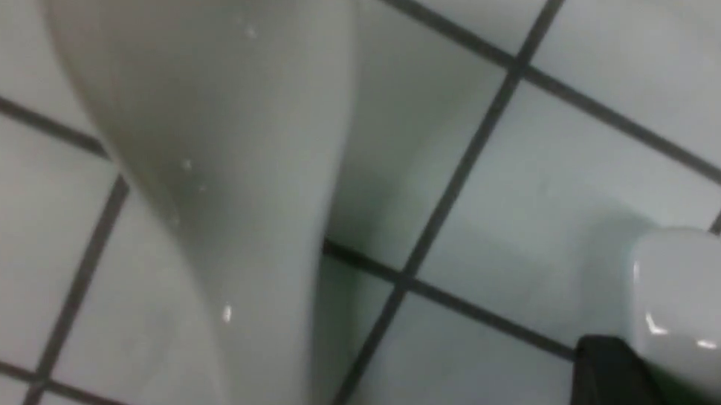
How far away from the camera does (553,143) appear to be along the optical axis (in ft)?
0.364

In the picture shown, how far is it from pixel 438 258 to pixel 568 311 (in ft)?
0.086

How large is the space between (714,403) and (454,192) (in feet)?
0.168

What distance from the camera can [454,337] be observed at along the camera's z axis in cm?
11.9

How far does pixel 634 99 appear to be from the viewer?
110mm

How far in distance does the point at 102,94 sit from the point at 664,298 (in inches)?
3.59

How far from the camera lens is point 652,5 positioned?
0.106 m

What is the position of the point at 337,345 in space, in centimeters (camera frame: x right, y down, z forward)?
(-0.4, 2.5, 11.8)

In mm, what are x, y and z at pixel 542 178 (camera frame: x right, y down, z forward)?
(31, -4, 112)

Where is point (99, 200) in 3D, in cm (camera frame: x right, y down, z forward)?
(-4.0, 0.0, 10.9)

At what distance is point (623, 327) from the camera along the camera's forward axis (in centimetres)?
12.0

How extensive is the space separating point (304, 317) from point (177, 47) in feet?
0.148

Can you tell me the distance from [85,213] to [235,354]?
32mm

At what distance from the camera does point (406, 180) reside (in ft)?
0.365

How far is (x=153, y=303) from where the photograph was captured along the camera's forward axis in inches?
4.49

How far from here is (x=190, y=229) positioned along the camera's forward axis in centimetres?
10.5

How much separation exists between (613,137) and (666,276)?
0.025m

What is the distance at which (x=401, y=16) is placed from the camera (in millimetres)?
105
